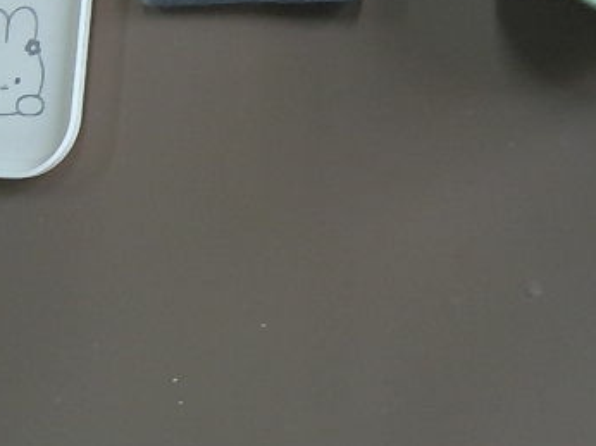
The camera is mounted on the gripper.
Q: So how far away from us is the surface at column 293, row 200 in this picture?
(A) 39.5 centimeters
(B) 102.8 centimeters
(C) 24.5 centimeters
(D) 63.7 centimeters
A: A
Q: Roughly how far is the surface at column 372, row 179 from the surface at column 6, row 105 in the actual scene?
(A) 21.9 centimeters
(B) 11.3 centimeters
A: A
Q: Would the surface at column 457, row 312 be more than 18 centimeters from the camera in this shot?
(A) No
(B) Yes
A: B
